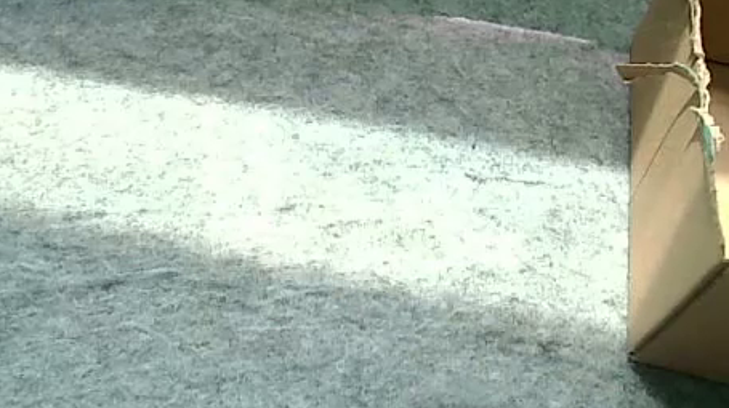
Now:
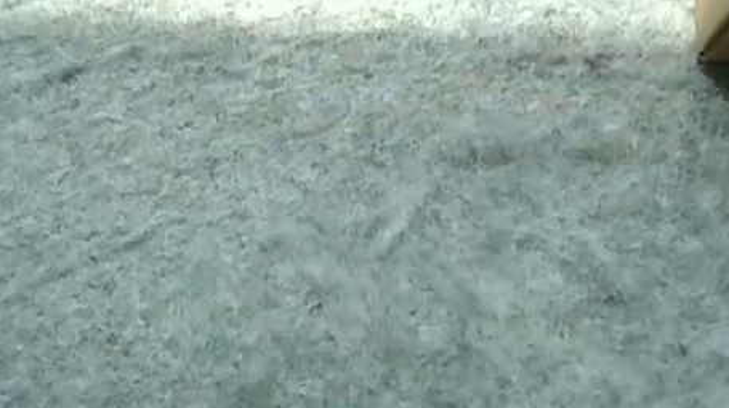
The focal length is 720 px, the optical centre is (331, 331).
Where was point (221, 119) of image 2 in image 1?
[234, 344]
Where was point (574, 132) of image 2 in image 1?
[526, 402]
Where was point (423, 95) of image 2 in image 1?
[406, 351]
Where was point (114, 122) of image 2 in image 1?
[141, 331]
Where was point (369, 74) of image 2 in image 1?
[363, 326]
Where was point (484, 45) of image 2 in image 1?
[459, 318]
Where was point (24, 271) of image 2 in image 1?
out of view
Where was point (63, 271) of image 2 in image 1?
out of view
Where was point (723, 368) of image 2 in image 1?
out of view
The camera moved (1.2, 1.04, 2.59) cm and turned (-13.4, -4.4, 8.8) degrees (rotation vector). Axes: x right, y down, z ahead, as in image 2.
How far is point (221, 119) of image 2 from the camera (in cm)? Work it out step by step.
Match in image 1: (234, 344)
Lens distortion: small
Corrected for the turn = (234, 344) rotated by (13.4, 4.4, -8.8) degrees = (278, 185)
Parallax in y = 185 - 119 = 66 px
Pixels from centre = 185 - 331 = -146 px
Depth = (focal length * move down - pixels from centre * move ahead) / parallax = (720 * 1.04 - (-146) * 2.59) / 66 = (748.8 - (-378.14)) / 66 = 1126.94 / 66 = 17.1 cm
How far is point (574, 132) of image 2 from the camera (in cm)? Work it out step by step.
Match in image 1: (526, 402)
Lens distortion: small
Corrected for the turn = (526, 402) rotated by (13.4, 4.4, -8.8) degrees = (585, 197)
Parallax in y = 197 - 132 = 65 px
Pixels from centre = 197 - 331 = -134 px
Depth = (focal length * move down - pixels from centre * move ahead) / parallax = (720 * 1.04 - (-134) * 2.59) / 65 = (748.8 - (-347.06)) / 65 = 1095.86 / 65 = 16.9 cm
